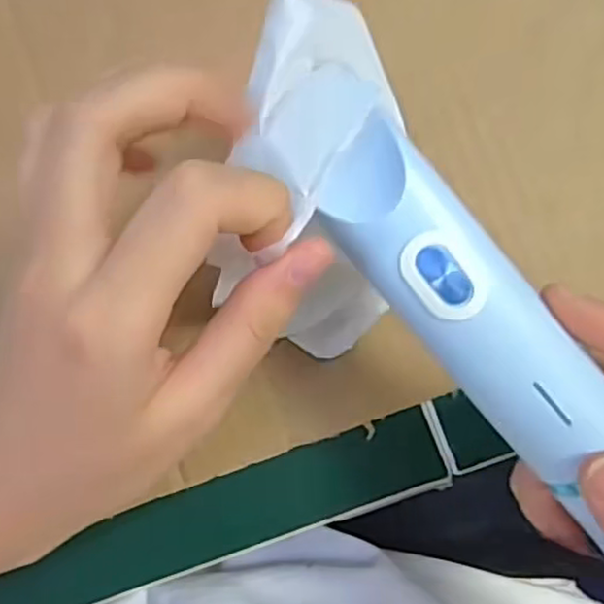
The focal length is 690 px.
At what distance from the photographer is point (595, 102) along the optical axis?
0.970 ft

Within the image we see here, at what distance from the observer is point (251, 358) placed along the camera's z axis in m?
0.179

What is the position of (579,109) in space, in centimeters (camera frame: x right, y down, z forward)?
(10.1, -7.1, 29.4)

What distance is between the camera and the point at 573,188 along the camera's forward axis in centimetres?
29.1

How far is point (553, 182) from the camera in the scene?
0.949ft

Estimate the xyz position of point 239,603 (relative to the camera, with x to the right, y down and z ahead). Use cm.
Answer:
(-3.0, 13.9, 30.5)

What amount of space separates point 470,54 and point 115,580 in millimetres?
244

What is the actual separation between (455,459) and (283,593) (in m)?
0.104

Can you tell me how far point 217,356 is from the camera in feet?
0.570

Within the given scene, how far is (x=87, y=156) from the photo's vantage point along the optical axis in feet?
0.488

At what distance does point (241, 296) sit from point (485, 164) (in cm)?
14.6

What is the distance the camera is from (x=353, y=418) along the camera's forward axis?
26.8cm

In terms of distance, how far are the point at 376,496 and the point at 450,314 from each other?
0.108m

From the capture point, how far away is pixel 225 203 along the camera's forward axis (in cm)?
15.1

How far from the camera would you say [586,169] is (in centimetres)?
29.2

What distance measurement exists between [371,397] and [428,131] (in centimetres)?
10.4

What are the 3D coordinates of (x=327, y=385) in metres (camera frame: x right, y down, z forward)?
(0.008, 0.033, 0.266)
